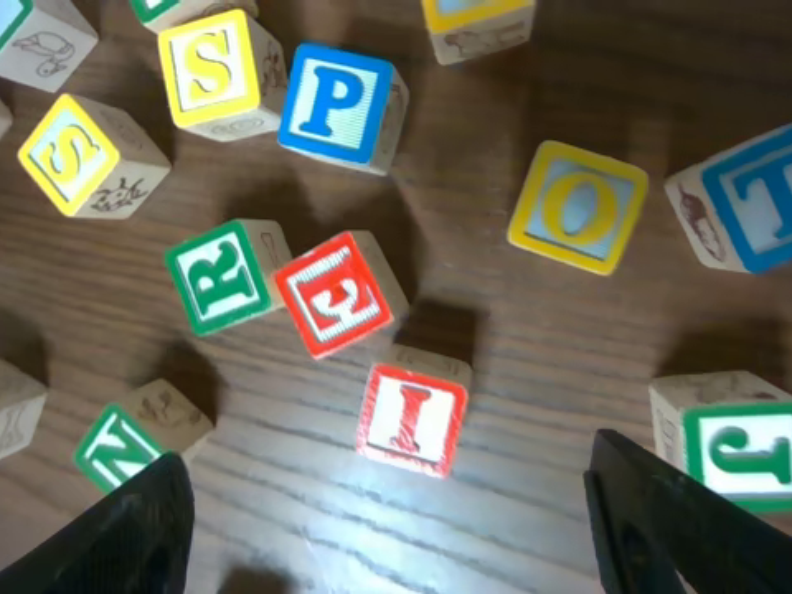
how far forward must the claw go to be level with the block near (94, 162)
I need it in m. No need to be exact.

The remaining forward travel before the fingers are even with the block near (94, 162) is 0.10 m.

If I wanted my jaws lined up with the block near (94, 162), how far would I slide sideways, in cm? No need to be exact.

The left/right displacement of the block near (94, 162) relative to the tool tip is 9 cm left.

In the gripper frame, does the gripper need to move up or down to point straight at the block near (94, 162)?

For pointing at the block near (94, 162), the required vertical shift in the tool frame is up.

